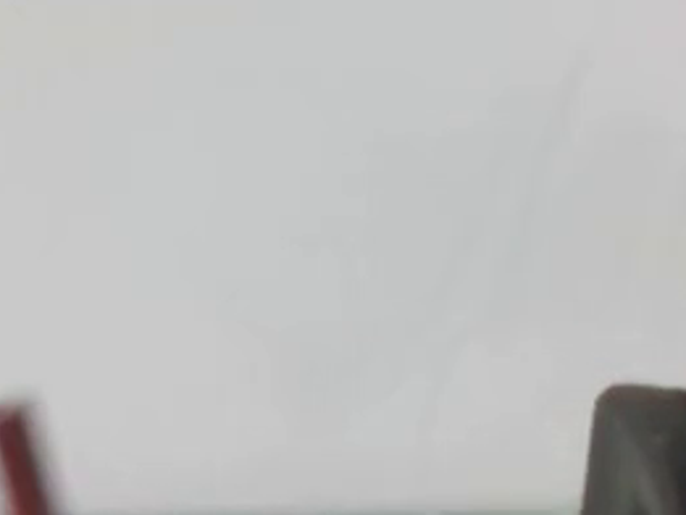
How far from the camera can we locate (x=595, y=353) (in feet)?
1.801

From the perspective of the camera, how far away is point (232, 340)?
49.9 centimetres

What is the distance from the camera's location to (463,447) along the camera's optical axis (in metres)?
0.550

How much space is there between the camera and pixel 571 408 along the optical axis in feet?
1.829

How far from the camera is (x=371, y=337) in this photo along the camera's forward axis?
516 millimetres

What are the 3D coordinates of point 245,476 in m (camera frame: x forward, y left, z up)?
(0.524, 0.032, -0.072)

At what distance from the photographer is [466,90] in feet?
1.587

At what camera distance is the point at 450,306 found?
0.521 metres

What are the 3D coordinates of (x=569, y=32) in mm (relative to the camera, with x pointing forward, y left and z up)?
(486, -67, 68)

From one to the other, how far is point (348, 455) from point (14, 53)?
0.603 feet

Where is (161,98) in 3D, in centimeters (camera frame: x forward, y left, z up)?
(45.2, 5.2, 4.6)

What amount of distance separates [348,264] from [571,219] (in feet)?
0.245

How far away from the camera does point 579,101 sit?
49.9 cm

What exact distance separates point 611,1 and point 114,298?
0.173 metres

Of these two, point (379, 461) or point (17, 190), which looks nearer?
point (17, 190)

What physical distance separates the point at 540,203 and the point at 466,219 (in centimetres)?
2.5

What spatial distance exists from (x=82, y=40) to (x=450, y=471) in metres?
0.207

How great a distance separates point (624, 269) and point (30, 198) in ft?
0.654

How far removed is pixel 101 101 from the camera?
44.7 centimetres
